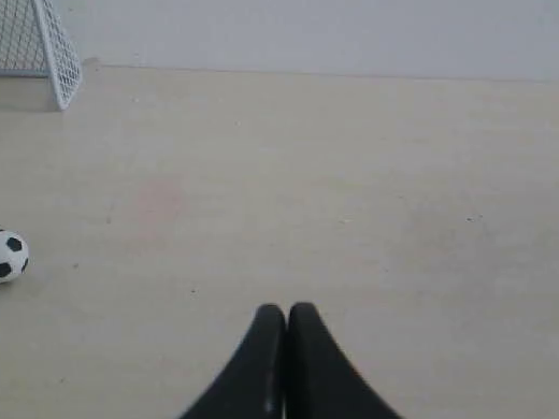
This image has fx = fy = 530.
How far from the camera would you say the spot at x=83, y=145 is, in m? 0.508
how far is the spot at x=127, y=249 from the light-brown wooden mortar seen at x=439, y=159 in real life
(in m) not in frame
So how far away from us is the ball in this picture, in m? 0.346
Point to the goal, then give the depth in m. x=14, y=33, 0.601 m
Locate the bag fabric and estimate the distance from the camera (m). not in view
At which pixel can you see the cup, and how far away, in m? no cup visible
